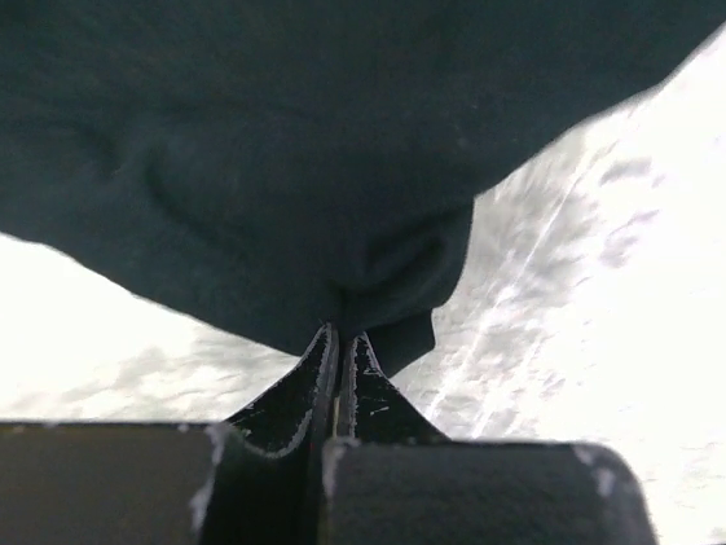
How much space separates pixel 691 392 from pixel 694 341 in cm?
3.1

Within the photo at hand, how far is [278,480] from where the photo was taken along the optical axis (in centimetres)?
4.5

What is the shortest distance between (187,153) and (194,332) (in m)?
0.068

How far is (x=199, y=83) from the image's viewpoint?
0.178 meters

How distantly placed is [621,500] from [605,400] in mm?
256

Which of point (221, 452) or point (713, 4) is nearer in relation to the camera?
point (221, 452)

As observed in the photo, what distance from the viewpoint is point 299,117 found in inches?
7.43

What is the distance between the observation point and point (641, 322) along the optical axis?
0.251 m

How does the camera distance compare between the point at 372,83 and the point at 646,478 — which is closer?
the point at 372,83

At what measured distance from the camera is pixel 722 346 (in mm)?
269

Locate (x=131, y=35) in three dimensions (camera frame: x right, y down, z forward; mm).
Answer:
(-77, -79, 168)

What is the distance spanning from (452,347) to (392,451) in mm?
199

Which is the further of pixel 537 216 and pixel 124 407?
pixel 537 216

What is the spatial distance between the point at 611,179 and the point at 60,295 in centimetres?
23.1

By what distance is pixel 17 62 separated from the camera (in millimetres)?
163

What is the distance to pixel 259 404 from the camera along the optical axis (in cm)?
8.9

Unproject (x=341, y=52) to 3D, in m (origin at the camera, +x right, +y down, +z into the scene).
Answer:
(-0.008, -0.080, 0.185)

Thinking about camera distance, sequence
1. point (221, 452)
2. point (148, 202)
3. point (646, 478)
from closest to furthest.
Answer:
point (221, 452) → point (148, 202) → point (646, 478)

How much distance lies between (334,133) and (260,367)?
0.319ft

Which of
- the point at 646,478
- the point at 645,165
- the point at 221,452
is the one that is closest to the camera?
the point at 221,452

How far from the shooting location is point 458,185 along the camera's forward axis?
20.4 centimetres

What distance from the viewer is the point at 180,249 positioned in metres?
0.185

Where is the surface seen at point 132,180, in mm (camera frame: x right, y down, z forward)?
(-79, -32, 174)
